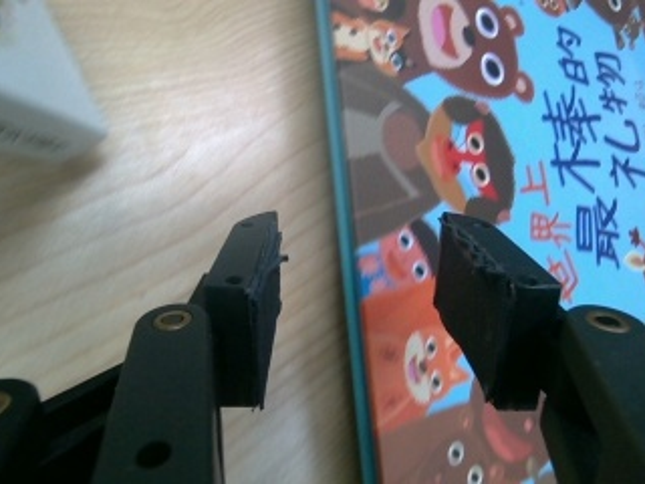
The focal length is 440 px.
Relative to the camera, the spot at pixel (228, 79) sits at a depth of 13.3 centimeters.
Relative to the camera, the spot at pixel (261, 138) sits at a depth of 13.5 centimeters.
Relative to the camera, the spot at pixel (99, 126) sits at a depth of 10.0 centimeters.
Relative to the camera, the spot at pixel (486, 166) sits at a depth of 15.6 centimeters.
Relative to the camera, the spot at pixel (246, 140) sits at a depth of 13.2 centimeters.
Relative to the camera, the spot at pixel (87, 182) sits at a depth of 11.1 centimeters.
